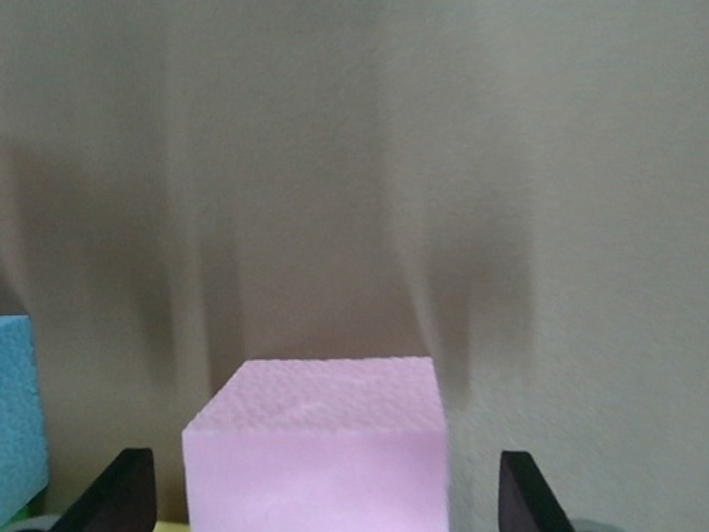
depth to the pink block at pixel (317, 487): 13 cm.
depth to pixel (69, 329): 19 cm.
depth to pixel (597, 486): 19 cm.
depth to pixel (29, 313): 19 cm.
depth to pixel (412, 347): 19 cm.
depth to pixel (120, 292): 19 cm.
